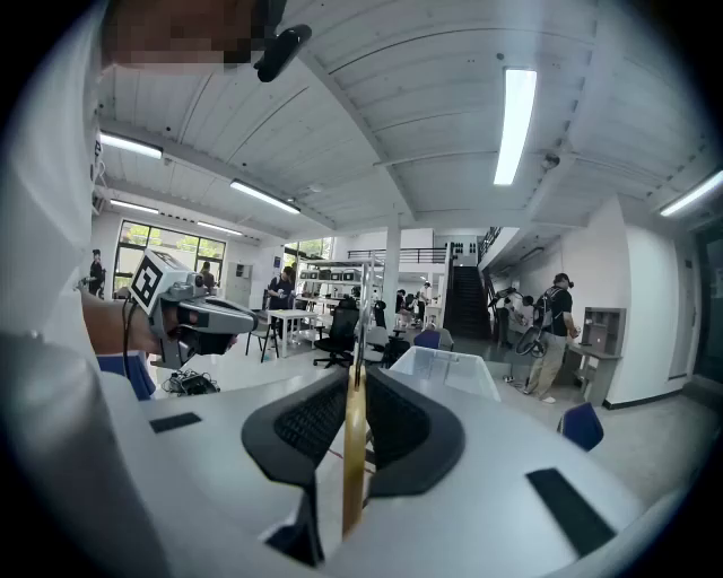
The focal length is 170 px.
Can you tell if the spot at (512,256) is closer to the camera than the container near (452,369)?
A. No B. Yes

A

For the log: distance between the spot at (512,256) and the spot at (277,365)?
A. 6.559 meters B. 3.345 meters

A

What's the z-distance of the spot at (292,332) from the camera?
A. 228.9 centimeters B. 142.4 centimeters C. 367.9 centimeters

C

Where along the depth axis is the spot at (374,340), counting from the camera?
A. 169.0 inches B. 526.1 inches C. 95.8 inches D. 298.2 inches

C

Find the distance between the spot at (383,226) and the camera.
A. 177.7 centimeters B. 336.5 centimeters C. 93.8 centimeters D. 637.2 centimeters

B

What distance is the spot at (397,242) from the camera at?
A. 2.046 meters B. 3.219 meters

B

